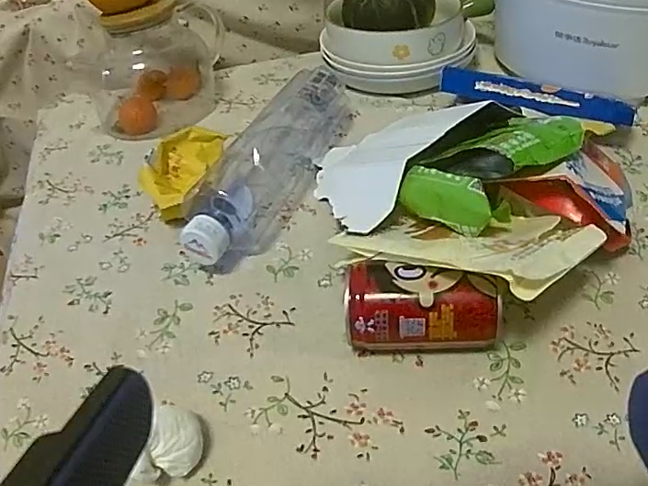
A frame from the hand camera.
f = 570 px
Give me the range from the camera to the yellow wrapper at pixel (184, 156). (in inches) I'd say 17.9 inches.
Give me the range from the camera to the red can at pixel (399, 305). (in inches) I'd say 11.9 inches.
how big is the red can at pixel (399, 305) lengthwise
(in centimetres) around 8.4 centimetres
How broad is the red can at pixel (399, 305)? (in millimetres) Somewhere near 46 millimetres.
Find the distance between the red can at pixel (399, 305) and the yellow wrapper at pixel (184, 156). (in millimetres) Estimated: 254 millimetres.
